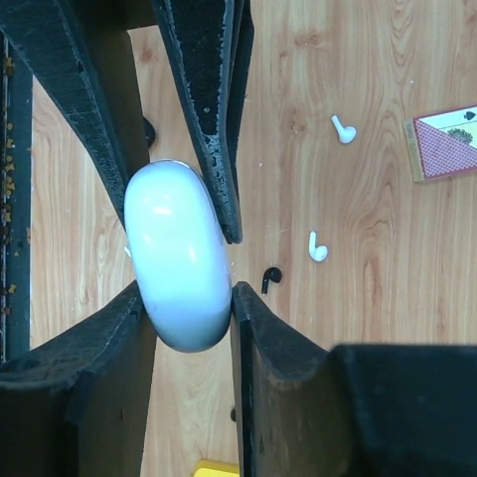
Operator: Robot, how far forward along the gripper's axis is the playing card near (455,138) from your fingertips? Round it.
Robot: about 27cm
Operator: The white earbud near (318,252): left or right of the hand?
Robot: right
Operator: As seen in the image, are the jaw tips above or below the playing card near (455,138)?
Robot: below
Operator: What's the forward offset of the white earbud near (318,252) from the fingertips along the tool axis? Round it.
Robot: about 19cm
